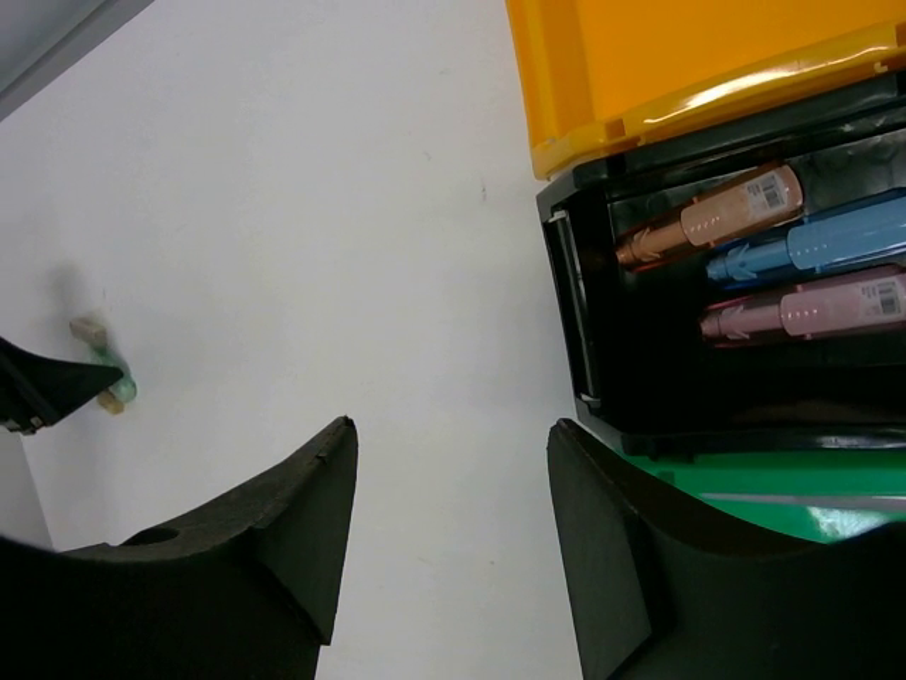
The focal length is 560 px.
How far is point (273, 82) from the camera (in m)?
0.398
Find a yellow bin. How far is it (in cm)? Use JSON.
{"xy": [620, 77], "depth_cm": 27.3}
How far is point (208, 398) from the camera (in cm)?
52.1
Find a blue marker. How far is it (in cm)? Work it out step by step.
Pixel: (859, 233)
Opposite edges: (803, 220), (819, 272)
Size in the image = sqrt((819 - 803)^2 + (272 - 220)^2) = 54 px
True size ≈ 2.3 cm
Distance from the camera = focal length * true size / size in the image = 560 * 2.3 / 54 = 23.9 cm
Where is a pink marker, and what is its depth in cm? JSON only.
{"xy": [864, 301], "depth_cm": 22.7}
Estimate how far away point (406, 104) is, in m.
0.343
